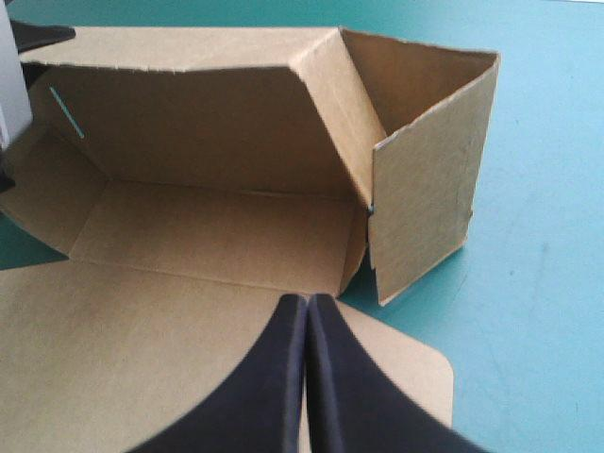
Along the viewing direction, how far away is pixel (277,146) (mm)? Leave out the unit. 380
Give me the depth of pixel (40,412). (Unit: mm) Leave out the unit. 368
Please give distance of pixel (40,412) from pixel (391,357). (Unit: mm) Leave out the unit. 277
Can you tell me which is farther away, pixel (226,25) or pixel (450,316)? pixel (226,25)
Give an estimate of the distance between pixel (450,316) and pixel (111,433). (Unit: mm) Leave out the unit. 271
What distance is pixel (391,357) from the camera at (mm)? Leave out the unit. 355
